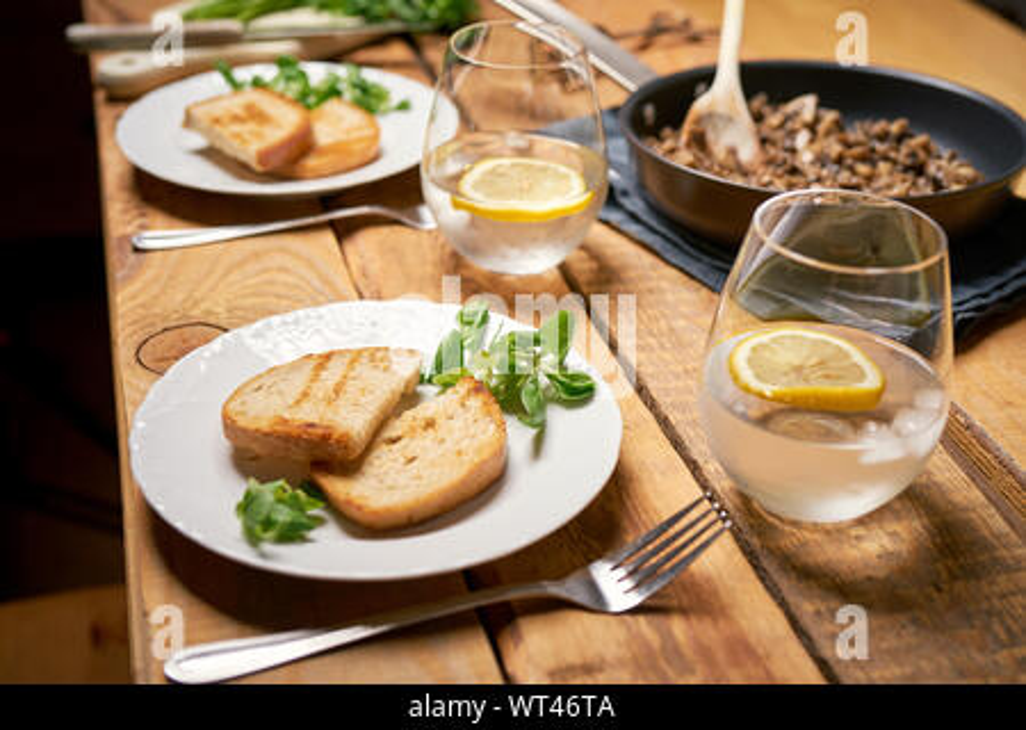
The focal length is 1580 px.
greater longest dimension the metal fork at (580, 587) vs the toasted bread slice at (320, 402) = the metal fork
object length the green herb garnish at (320, 90) = 12 cm
length estimate for the lemon slice in glass at (805, 370) = 6 cm
gripper opening for the drinking glass at (821, 322) = 9 cm
the white ceramic plate with scalloped rim at (338, 544) real-world length = 18 cm
distant one of the metal fork at (580, 587), the green herb garnish at (320, 90) = the green herb garnish
